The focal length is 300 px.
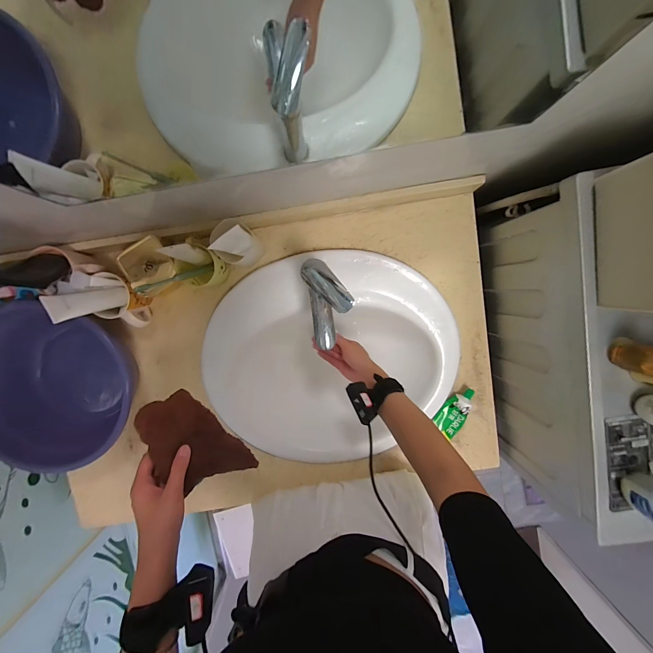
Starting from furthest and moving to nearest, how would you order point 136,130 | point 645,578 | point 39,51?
point 645,578 > point 136,130 > point 39,51

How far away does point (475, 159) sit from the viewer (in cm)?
57.5

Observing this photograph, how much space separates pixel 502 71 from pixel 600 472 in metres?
0.655

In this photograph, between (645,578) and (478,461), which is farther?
(645,578)

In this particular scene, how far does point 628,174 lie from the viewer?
35.2 centimetres

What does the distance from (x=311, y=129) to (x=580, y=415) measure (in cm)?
69.8

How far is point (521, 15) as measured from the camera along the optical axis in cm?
44.2

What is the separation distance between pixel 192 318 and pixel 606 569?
74.12 inches

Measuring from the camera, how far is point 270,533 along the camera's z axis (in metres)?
0.516

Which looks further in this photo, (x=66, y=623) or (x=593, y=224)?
(x=66, y=623)

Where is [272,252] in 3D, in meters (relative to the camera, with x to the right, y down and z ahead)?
(-0.114, -0.156, 0.633)

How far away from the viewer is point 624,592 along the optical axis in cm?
120.7

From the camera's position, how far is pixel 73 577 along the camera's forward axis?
2.420 ft

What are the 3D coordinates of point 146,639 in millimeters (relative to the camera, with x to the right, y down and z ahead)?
(-193, 336, 322)

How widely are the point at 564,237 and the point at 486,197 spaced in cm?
22.4

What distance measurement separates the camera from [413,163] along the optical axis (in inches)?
24.90

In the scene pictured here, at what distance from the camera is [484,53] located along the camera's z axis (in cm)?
55.0

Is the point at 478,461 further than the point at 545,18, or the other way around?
the point at 478,461

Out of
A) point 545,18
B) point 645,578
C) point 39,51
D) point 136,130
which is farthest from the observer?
point 645,578

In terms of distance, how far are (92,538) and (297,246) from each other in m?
0.931

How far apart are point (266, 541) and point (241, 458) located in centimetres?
16.7

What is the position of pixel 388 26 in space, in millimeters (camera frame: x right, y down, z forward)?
(121, -588, 585)

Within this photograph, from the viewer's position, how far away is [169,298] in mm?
639
